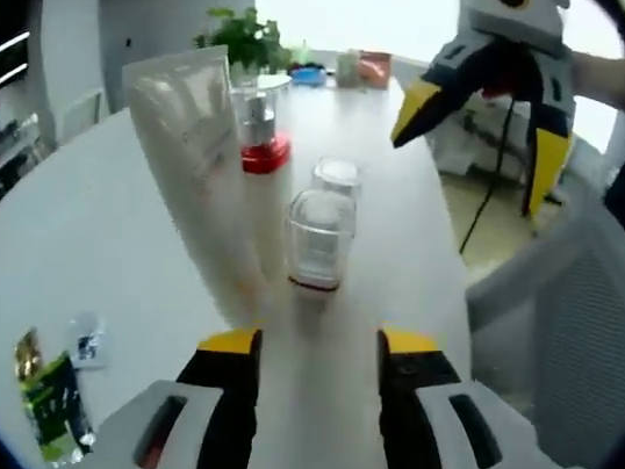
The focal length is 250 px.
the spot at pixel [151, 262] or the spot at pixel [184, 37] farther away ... The spot at pixel [184, 37]
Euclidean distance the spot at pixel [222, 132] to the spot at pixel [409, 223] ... 10 inches
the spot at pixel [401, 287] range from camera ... 9 inches
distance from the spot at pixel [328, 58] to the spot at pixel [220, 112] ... 89 inches
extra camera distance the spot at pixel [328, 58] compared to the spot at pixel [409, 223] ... 59 inches
